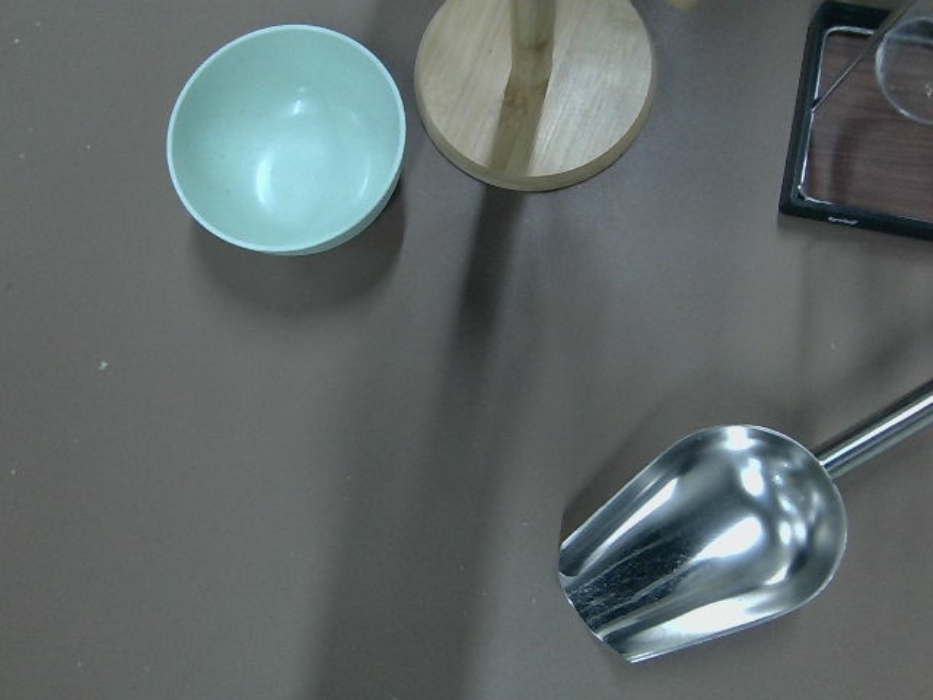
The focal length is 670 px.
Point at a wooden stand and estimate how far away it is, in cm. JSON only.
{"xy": [535, 88], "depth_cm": 41.2}
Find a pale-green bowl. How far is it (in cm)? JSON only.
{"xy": [286, 139], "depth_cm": 42.3}
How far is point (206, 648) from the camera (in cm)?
38.6
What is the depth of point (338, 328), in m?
0.41
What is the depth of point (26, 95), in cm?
45.2
